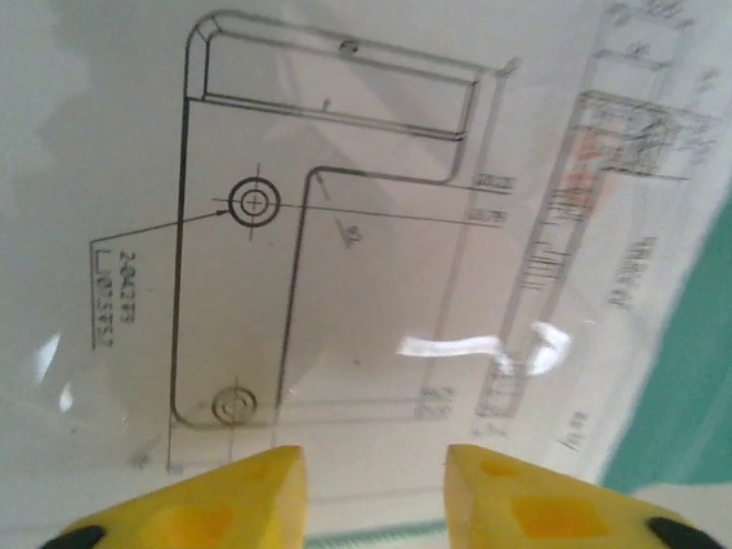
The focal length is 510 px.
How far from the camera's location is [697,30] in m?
0.097

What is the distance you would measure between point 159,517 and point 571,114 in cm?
9.7

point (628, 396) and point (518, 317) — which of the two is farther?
point (628, 396)

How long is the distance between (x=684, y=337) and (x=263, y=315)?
115mm

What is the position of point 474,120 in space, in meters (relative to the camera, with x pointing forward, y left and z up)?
(0.091, -0.020, 0.028)

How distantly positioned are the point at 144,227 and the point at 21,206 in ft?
0.056

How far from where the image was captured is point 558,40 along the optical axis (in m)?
0.090

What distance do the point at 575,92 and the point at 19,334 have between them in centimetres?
10.6

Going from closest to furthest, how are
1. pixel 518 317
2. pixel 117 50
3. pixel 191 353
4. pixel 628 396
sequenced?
1. pixel 117 50
2. pixel 191 353
3. pixel 518 317
4. pixel 628 396

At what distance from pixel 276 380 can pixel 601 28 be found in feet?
0.294

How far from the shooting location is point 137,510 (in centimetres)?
6.8

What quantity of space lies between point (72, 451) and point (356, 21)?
0.091 metres

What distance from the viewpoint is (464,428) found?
124 millimetres

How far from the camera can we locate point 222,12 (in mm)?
72

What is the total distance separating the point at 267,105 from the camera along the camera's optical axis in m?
0.079

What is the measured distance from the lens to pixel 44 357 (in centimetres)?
8.5

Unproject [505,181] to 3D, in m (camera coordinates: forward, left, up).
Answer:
(0.098, -0.027, 0.018)

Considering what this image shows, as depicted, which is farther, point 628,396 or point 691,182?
point 628,396

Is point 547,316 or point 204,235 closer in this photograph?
point 204,235

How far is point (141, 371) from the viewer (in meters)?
0.091

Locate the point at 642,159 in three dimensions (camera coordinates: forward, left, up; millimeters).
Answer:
(106, -58, 24)

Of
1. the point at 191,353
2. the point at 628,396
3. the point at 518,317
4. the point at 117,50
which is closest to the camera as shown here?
the point at 117,50

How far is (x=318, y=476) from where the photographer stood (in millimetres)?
116
